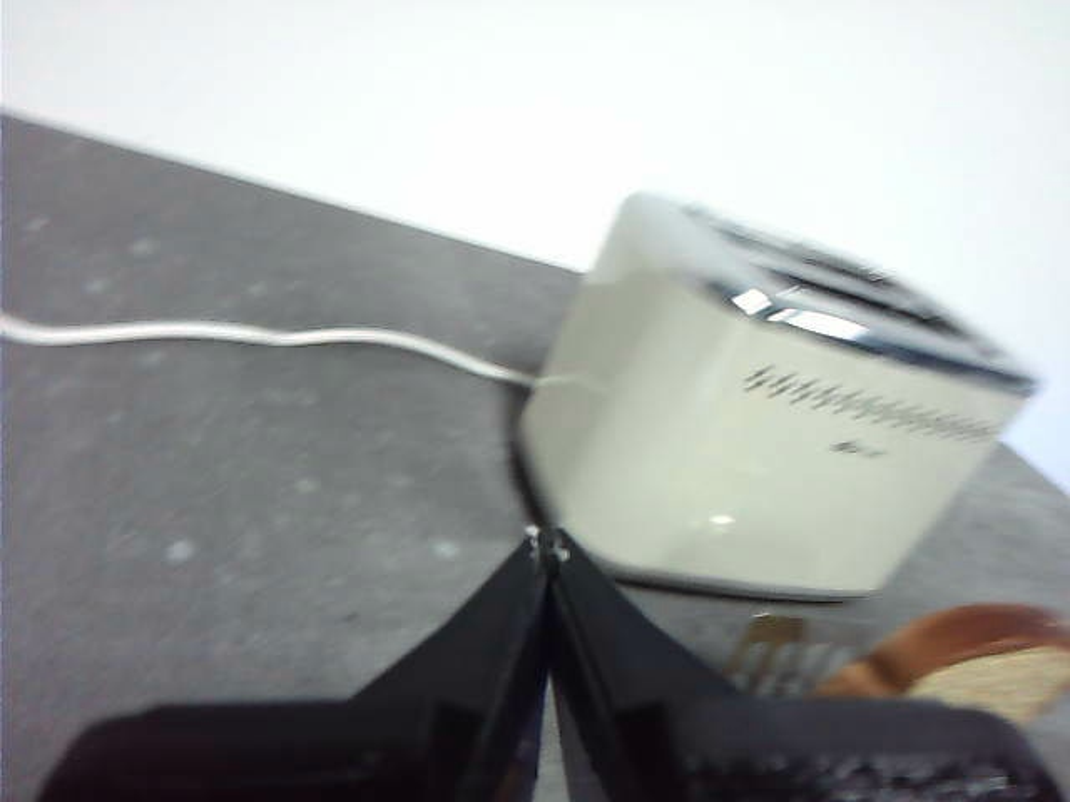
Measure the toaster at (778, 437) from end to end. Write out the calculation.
Physical span ≈ 24.7 cm
Endpoints: (560, 328), (937, 516)
Apparent span = √((937 - 560)² + (516 - 328)²) = 421 px
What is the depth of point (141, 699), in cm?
27.0
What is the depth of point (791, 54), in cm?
80.4
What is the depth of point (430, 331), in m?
0.604
